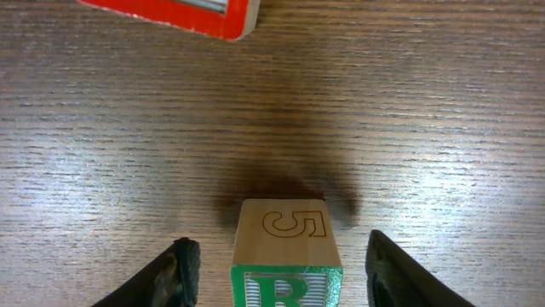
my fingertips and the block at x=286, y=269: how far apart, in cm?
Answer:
2.2 centimetres
